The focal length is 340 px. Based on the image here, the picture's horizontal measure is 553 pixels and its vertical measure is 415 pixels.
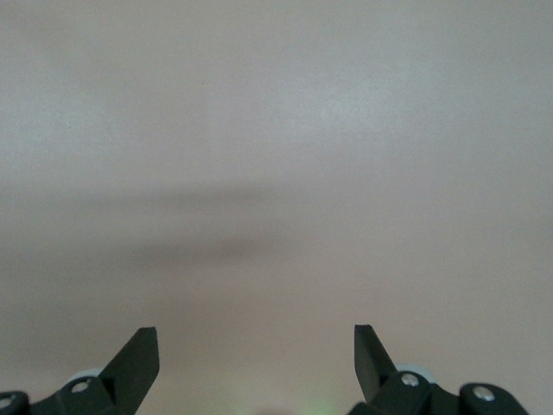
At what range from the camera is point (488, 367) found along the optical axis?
65.1 cm

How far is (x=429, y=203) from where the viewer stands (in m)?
0.589

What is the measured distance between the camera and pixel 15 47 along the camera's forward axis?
55.9cm

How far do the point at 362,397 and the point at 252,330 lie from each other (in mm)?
267

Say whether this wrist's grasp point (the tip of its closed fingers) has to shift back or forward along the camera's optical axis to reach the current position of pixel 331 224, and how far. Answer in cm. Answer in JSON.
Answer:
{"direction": "forward", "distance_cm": 44.0}

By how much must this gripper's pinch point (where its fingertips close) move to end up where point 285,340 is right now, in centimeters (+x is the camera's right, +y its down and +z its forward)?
(2.4, 19.7, 48.9)

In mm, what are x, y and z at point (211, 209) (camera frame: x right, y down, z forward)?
(-122, 1, 605)

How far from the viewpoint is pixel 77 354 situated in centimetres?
67.1

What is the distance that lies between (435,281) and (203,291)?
17.19 inches

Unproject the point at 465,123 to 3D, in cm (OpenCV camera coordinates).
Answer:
(31.5, -14.4, 56.0)

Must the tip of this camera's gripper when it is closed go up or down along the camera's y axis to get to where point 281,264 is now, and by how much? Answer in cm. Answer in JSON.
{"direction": "down", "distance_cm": 4.3}

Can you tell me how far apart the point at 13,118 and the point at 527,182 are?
35.68 inches

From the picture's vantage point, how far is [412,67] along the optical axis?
0.544m

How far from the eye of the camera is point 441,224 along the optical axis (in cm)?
59.6

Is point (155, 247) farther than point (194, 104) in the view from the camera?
Yes

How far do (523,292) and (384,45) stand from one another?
1.686 feet

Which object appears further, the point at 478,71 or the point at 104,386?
the point at 478,71

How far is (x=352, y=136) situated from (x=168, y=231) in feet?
1.212

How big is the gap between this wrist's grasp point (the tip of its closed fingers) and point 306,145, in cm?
45.0

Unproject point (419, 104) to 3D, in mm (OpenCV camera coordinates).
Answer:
(235, -175, 556)

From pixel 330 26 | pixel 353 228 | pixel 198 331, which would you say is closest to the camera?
pixel 330 26

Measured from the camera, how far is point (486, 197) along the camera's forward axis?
22.98 inches

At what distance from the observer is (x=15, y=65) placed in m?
0.565

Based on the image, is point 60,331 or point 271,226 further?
point 60,331

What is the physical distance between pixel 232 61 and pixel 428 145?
1.181 ft

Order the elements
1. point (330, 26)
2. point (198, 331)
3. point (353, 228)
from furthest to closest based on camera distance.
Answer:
point (198, 331), point (353, 228), point (330, 26)

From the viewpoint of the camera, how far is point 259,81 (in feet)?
1.829
